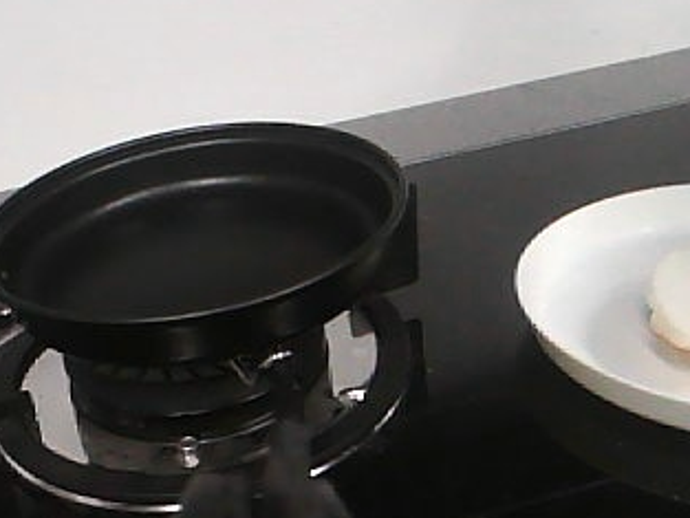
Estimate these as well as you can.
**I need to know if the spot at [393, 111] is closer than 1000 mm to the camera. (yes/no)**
Yes

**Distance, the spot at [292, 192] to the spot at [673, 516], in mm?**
200 mm

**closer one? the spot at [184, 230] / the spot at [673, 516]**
The spot at [673, 516]

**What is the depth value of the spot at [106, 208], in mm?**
465 mm

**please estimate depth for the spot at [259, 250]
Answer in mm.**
434 mm

